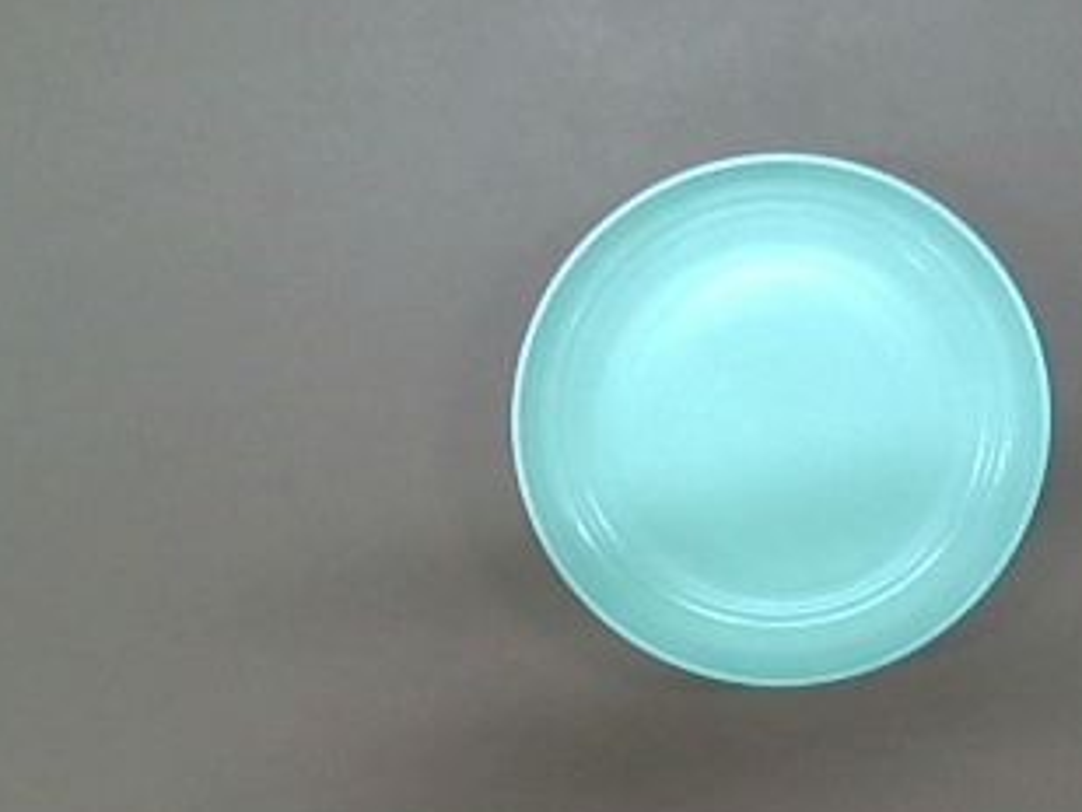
What's the actual width across the green plate in centimetres? No need to be exact. Tell me briefly.
Around 20 cm across.
